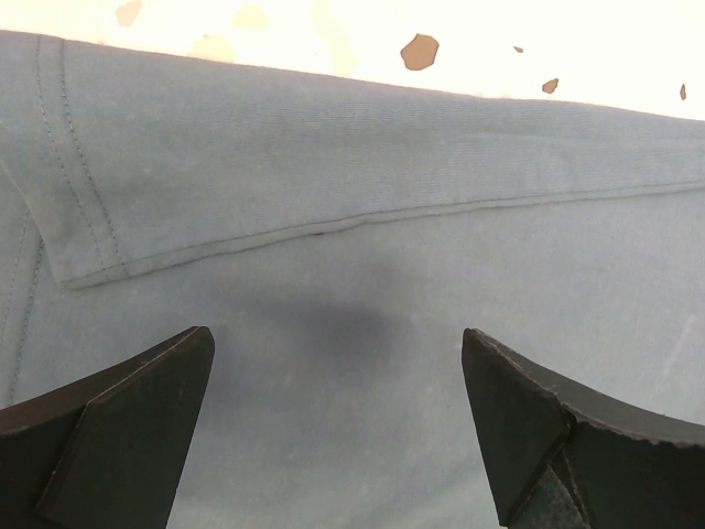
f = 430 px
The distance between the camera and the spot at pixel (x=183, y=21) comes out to 6 inches.
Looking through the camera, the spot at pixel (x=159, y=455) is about 4 inches away.
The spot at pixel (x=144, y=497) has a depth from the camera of 4 inches.
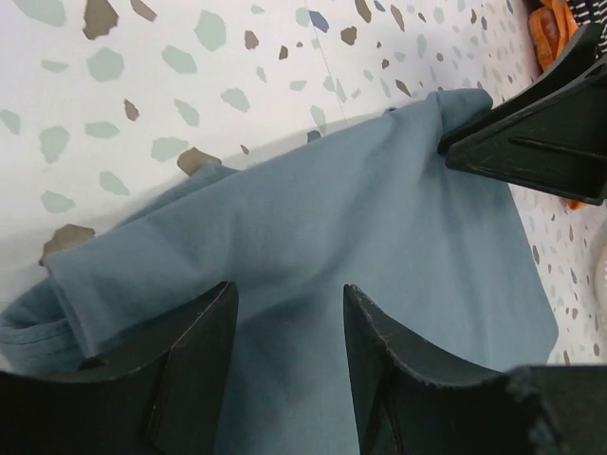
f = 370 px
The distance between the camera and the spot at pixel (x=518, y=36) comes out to 17 inches.
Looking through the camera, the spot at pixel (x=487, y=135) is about 8 inches away.
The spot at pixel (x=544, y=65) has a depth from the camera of 18 inches.
